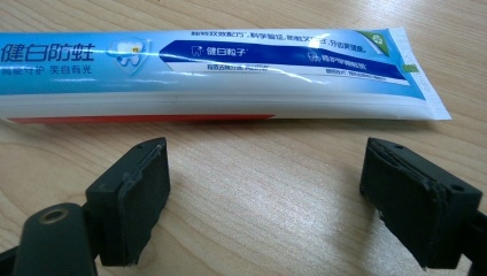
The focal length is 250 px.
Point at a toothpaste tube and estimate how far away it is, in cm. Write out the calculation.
Position in the image: (232, 74)
Endpoints: (224, 30), (225, 118)
Span in the image = sqrt((225 - 224)^2 + (118 - 30)^2) = 88 px
Physical span: about 3.7 cm
Distance from the camera = focal length * physical span / span in the image = 250 * 3.7 / 88 = 10.5 cm
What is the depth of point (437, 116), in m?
0.112
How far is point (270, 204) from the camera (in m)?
0.102
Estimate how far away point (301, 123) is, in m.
0.120
